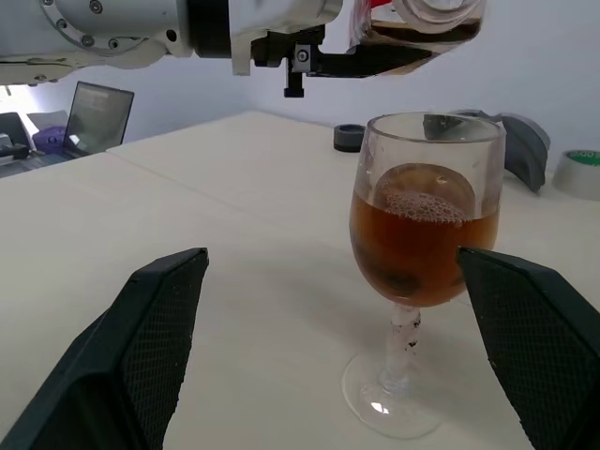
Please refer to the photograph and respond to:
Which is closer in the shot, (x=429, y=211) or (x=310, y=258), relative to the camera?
(x=429, y=211)

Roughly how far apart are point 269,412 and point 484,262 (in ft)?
0.596

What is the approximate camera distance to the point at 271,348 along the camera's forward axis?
0.879 ft

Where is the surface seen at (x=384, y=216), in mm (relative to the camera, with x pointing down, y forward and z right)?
(-4, 163, 39)

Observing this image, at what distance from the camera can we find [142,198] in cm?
49.7

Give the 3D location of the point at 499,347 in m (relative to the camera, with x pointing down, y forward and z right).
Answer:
(0.028, 0.084, 0.047)

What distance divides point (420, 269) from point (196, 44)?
0.585ft

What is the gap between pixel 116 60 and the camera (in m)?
0.220

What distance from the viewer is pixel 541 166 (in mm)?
448

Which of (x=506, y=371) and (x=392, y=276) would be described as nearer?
(x=506, y=371)

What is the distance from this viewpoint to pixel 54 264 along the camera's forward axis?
366 millimetres

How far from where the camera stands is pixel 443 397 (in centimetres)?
23.2

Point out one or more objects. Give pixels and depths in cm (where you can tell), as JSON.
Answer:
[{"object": "laptop", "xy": [93, 118]}, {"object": "reddish-brown drink", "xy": [420, 245], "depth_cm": 15.7}, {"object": "small dark cap", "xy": [349, 137], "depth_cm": 61.6}]

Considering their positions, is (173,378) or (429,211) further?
(429,211)

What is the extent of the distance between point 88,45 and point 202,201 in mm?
287

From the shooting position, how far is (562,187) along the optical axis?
1.540 feet

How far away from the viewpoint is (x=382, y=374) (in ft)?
0.809
